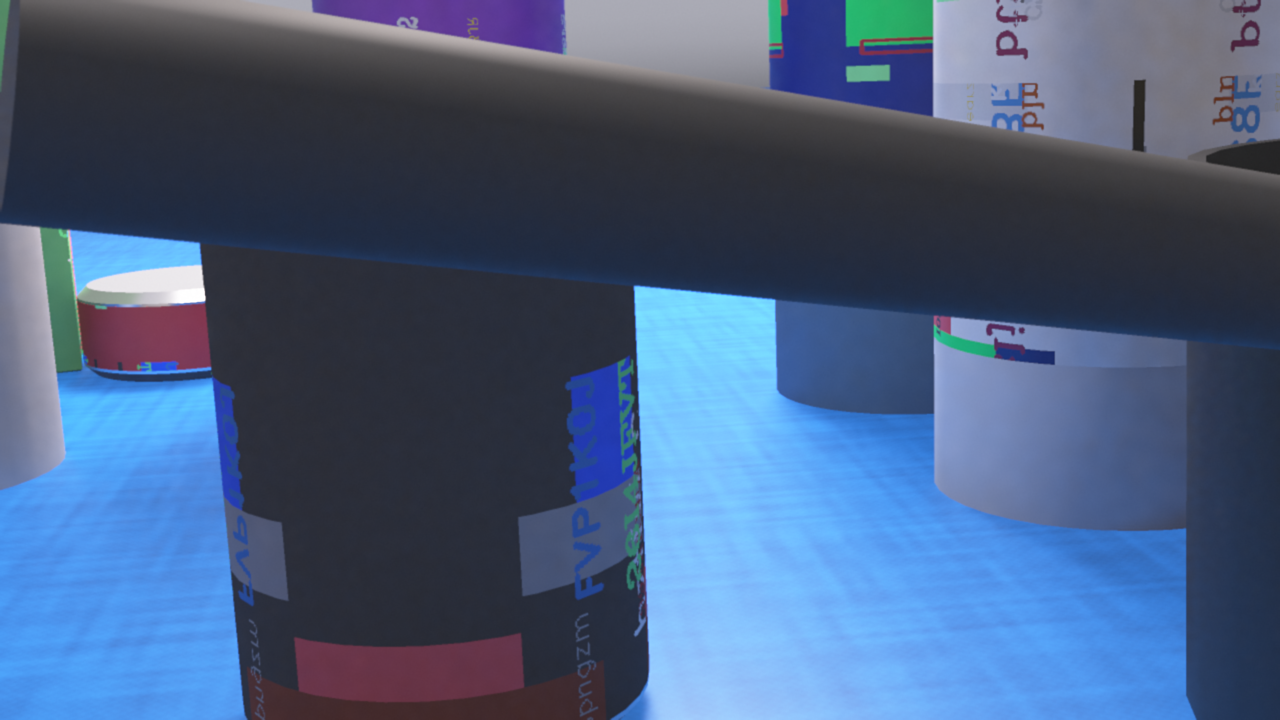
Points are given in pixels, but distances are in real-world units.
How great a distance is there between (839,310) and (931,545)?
0.14 metres

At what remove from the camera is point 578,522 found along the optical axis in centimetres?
25.1

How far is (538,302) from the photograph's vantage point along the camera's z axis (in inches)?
9.46

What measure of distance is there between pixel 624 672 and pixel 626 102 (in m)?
0.14

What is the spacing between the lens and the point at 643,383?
555 mm

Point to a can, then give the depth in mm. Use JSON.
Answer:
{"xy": [428, 489], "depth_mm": 239}

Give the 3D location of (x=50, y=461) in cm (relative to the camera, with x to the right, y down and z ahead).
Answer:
(-17.8, 3.1, 46.4)

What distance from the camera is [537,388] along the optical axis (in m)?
0.24

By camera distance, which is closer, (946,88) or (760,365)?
(946,88)

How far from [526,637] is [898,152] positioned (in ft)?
0.40

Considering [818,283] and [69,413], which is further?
[69,413]

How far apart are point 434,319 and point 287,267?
24 mm

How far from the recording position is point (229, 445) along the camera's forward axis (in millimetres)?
254

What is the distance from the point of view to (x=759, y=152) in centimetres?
14.9

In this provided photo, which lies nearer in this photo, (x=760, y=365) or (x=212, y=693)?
(x=212, y=693)

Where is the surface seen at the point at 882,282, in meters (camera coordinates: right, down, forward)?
(0.025, -0.008, 0.160)

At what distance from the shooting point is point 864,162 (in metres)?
0.15

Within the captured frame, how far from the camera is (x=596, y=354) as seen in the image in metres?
0.25
